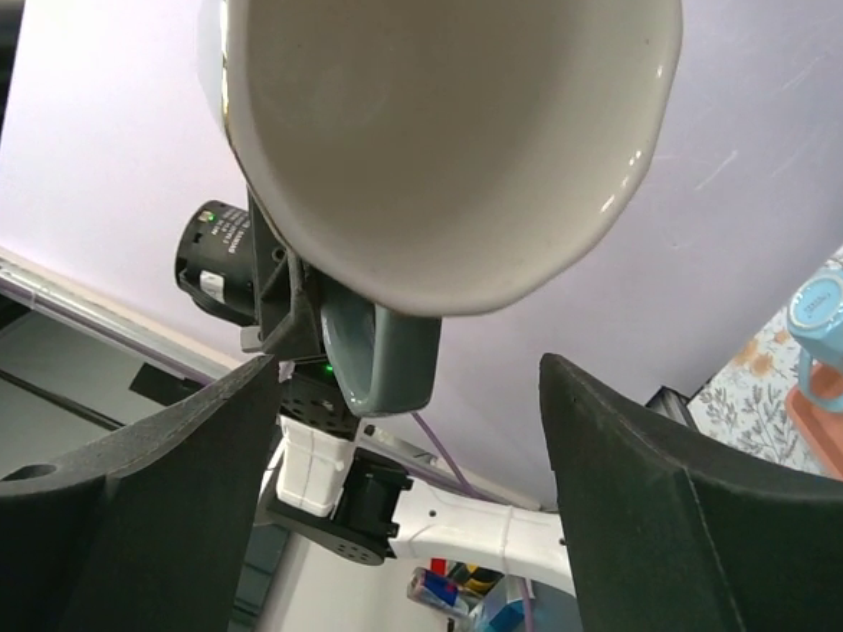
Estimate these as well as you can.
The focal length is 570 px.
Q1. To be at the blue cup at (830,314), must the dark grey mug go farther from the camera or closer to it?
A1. farther

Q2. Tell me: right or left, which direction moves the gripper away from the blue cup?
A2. left

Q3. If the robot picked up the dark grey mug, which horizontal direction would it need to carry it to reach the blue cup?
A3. right

